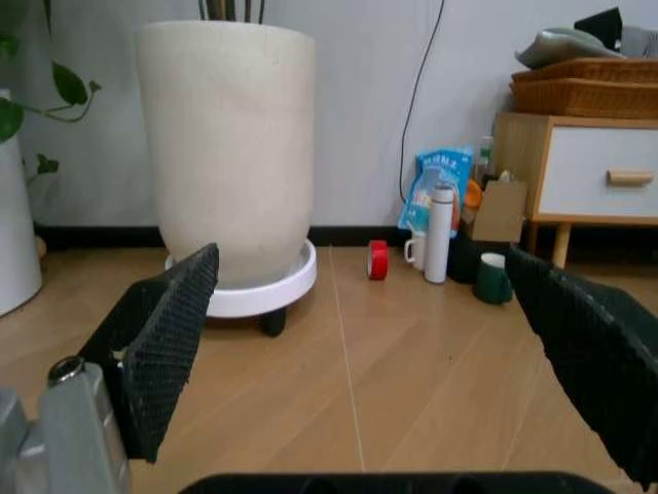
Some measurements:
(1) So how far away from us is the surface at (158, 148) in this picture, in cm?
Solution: around 68.2 cm
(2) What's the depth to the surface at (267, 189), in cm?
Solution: around 68.8 cm
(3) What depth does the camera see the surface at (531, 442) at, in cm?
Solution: around 55.9 cm
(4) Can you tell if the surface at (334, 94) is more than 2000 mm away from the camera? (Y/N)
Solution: N
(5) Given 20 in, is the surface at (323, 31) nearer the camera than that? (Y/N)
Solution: N
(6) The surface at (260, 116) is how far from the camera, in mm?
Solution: around 646 mm
